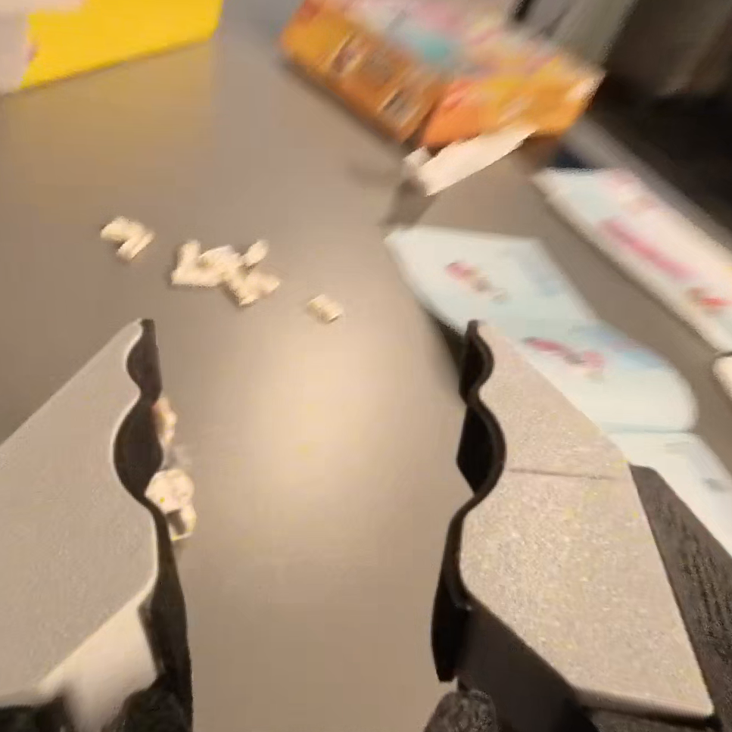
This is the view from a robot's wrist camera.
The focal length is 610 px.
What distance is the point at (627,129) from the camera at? approx. 3.526 m
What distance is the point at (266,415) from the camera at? approx. 0.277 m
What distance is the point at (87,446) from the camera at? approx. 0.091 m
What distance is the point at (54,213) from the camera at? approx. 0.331 m
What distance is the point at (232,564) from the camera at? approx. 0.220 m
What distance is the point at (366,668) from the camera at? approx. 0.210 m
